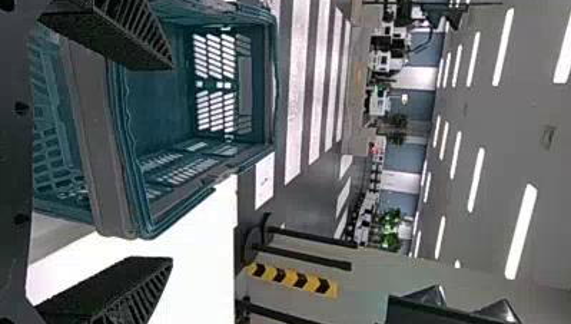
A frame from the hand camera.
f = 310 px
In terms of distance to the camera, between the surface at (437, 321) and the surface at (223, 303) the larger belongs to the surface at (437, 321).
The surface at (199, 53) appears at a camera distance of 52 centimeters.
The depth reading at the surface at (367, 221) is 977 centimeters.
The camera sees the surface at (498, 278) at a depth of 269 centimeters.
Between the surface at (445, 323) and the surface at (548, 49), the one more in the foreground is the surface at (445, 323).
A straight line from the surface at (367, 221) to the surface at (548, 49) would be 697 centimeters long.
